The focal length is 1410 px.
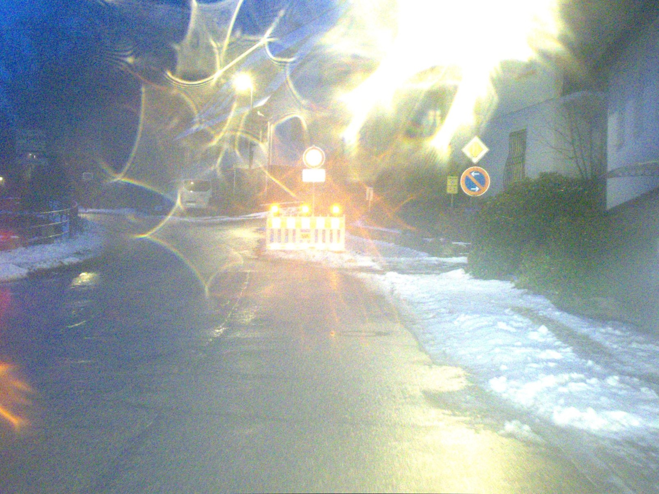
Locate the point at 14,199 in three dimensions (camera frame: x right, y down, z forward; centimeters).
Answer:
(-1352, -205, 6068)

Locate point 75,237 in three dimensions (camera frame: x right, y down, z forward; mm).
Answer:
(-6411, -230, 35637)

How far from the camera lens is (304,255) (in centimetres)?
3825

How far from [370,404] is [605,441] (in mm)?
2381

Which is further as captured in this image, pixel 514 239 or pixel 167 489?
pixel 514 239

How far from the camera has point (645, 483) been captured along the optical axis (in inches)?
316

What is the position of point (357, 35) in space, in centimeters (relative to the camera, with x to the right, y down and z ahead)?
(135, -1019, 6838)

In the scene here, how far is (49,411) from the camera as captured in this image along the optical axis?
10877 millimetres

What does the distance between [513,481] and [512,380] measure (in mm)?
4412

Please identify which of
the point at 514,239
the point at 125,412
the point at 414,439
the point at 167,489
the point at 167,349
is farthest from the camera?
the point at 514,239

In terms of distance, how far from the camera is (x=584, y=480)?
846cm

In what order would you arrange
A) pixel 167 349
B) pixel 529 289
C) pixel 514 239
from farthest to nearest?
pixel 514 239, pixel 529 289, pixel 167 349

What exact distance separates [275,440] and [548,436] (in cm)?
187

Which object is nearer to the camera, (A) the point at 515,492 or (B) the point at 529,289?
(A) the point at 515,492

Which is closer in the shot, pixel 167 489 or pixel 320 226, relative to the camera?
pixel 167 489

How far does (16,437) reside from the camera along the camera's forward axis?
9.57 m

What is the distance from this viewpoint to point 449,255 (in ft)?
113

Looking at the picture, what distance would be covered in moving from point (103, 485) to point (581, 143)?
20.9 metres

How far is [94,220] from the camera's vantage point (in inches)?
1681

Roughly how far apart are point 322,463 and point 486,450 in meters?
1.20

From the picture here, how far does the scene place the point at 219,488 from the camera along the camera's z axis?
26.2 feet

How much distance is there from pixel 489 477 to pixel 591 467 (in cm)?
78

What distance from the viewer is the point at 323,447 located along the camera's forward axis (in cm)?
917
